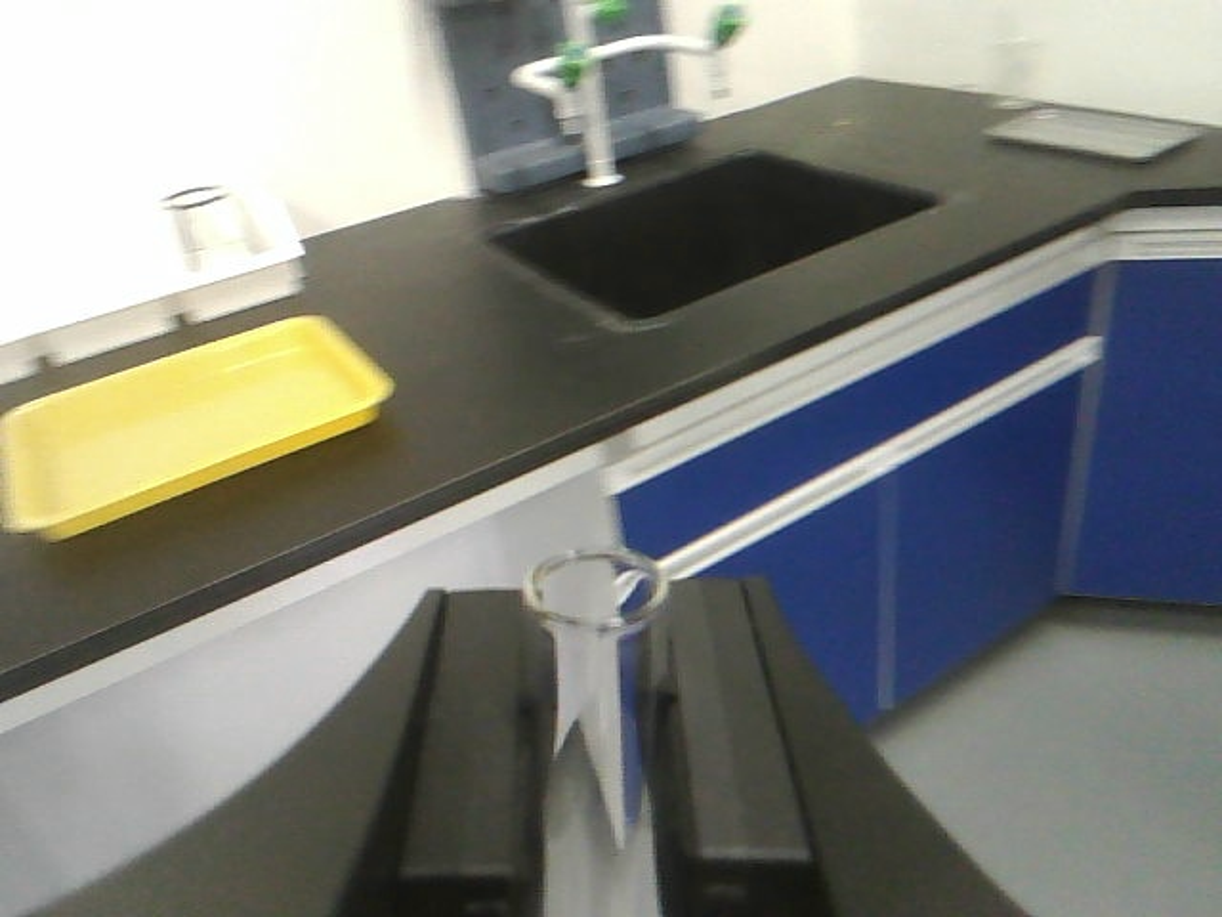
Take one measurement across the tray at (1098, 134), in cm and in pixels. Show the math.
Real size ≈ 24.0 cm
Edges: (1006, 121), (1176, 145)
Apparent size = √((1176 - 1006)² + (145 - 121)²) = 172 px
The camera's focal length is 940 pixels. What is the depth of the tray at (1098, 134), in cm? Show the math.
Depth = focal length × real size / apparent size = 940 × 24.0 / 172 = 131.2 cm
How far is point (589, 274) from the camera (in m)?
1.423
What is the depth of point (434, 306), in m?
1.123
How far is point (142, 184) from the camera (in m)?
1.265
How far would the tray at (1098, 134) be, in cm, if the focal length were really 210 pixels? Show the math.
Depth = focal length × real size / apparent size = 210 × 24.0 / 172 = 29.3 cm
